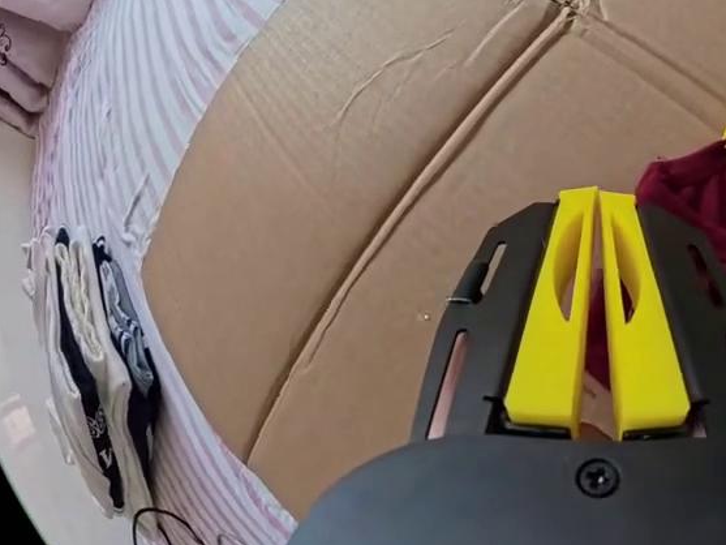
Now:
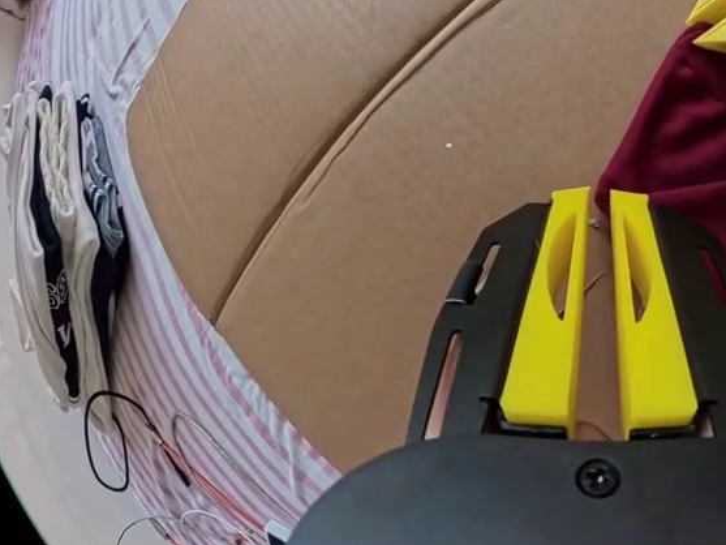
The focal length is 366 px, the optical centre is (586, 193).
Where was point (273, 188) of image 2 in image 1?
[278, 353]
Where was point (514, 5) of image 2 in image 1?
[460, 173]
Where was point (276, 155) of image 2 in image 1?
[277, 324]
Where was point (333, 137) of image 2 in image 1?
[321, 311]
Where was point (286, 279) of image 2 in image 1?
[302, 431]
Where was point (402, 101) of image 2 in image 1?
[374, 277]
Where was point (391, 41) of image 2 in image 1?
[356, 218]
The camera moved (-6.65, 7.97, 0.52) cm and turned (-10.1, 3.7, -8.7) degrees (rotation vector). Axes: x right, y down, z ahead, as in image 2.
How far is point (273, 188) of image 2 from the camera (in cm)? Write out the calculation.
Match in image 1: (278, 353)
Lens distortion: too large to triangulate
Depth ~ 30.8 cm
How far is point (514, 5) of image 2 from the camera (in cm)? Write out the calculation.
Match in image 1: (460, 173)
Lens distortion: too large to triangulate
Depth ~ 32.0 cm
